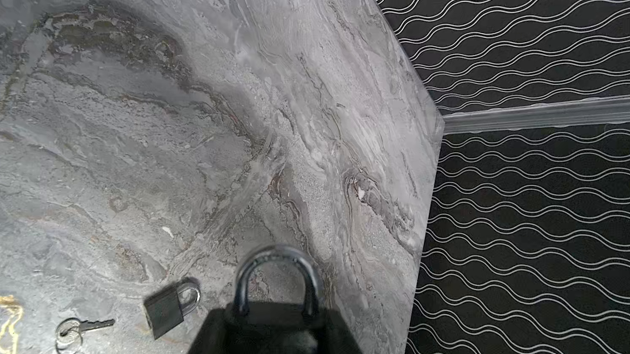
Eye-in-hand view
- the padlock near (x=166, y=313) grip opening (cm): 3
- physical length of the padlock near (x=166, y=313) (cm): 5
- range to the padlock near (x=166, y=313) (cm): 26
